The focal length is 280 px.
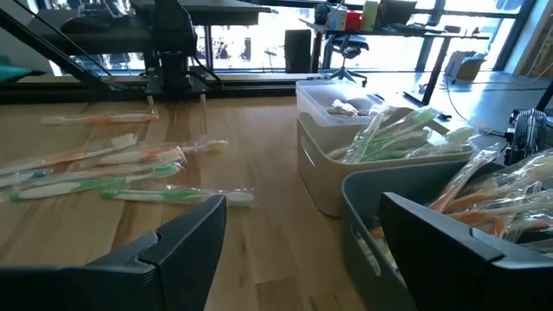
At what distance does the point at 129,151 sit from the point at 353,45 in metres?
2.859

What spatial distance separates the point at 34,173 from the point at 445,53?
125.87 inches

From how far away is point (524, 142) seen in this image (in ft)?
5.047

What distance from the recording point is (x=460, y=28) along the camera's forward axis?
257.8 cm

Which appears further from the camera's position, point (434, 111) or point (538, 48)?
point (538, 48)

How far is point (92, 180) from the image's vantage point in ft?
1.147

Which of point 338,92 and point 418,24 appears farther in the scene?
point 418,24

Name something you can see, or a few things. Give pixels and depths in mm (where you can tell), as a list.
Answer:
- grey bin (371, 225)
- white bin (320, 164): 303 mm

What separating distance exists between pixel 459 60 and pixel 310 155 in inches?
169.08

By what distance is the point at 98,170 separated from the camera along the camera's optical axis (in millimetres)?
370

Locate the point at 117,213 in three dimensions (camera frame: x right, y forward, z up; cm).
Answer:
(-18.5, 31.1, -6.5)

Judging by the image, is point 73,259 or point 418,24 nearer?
point 73,259

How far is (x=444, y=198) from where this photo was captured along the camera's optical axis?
26.7cm

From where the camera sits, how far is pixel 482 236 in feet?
0.230

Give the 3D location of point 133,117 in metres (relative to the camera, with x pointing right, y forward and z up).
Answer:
(-0.272, 0.511, 0.069)

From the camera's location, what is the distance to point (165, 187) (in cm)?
35.3

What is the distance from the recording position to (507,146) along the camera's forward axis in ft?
5.367

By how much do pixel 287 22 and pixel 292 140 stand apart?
3.165m
